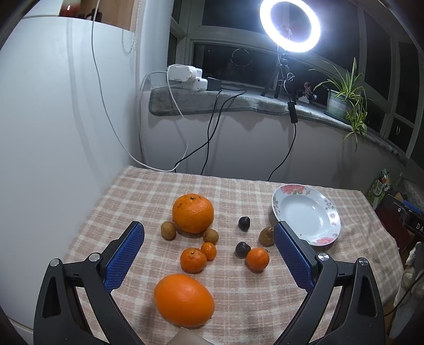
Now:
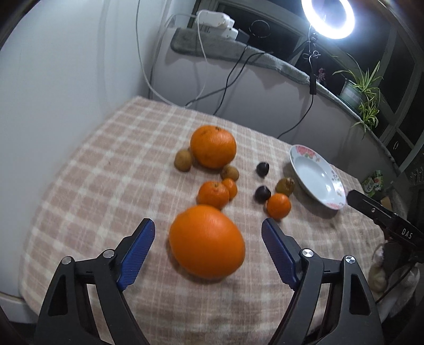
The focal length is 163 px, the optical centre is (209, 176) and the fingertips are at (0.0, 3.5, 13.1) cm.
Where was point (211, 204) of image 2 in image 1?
[189, 269]
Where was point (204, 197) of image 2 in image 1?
[184, 263]
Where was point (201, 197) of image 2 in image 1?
[182, 262]
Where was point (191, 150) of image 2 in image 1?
[174, 220]
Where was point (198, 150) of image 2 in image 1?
[178, 221]
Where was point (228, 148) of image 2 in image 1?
[203, 216]
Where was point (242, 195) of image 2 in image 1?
[223, 253]
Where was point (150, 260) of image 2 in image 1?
[145, 311]
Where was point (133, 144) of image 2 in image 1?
[128, 218]
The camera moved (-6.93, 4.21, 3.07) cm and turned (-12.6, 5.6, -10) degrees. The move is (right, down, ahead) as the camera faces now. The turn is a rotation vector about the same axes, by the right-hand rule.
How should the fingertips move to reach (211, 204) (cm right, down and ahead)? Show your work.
In image 1: (189, 269)
Lens distortion: too large to triangulate
Depth ≈ 19.5 cm
Right of the camera ≈ 0.4 cm
Down from the camera ≈ 3.3 cm
Offset = (right, down, depth) - fingertips = (0.4, 3.3, 19.5) - (0.0, 3.5, 13.1) = (0.4, -0.2, 6.4) cm
Would the fingertips close on that exact spot? no
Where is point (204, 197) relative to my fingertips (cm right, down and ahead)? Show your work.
In image 1: (184, 263)
Lens distortion: too large to triangulate
Depth ≈ 19.5 cm
Right of the camera = (x - centre x) * depth / focal length = (204 - 209) * 19.5 / 163 = -0.6 cm
Down from the camera = (y - centre y) * depth / focal length = (197 - 176) * 19.5 / 163 = 2.5 cm
Offset = (right, down, depth) - fingertips = (-0.6, 2.5, 19.5) - (0.0, 3.5, 13.1) = (-0.6, -1.0, 6.4) cm
Would the fingertips close on that exact spot? no
